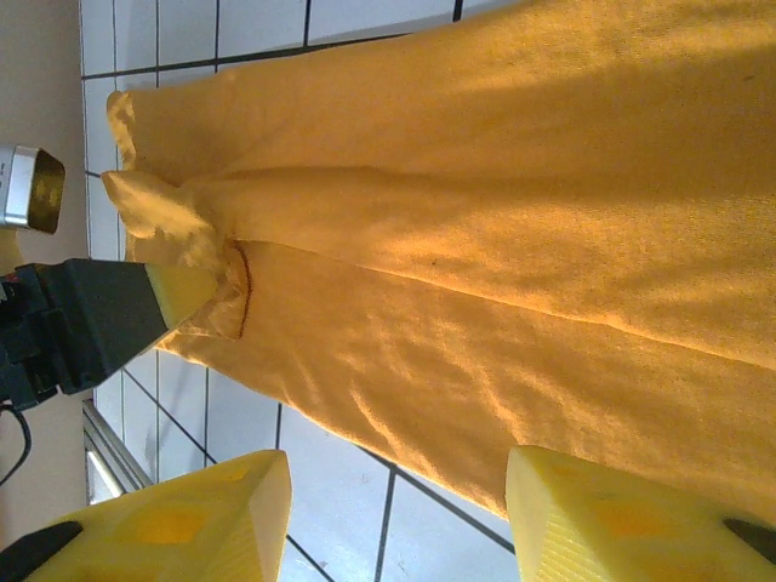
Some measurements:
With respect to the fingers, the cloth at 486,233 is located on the right.
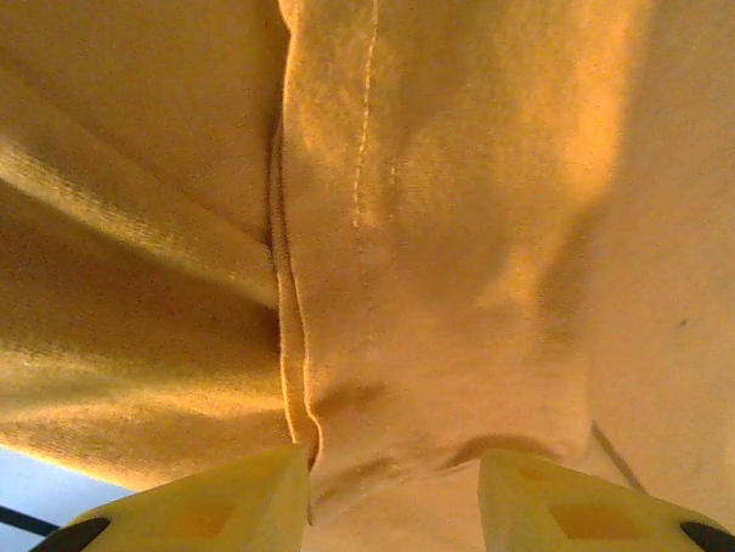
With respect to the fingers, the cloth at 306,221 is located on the left.
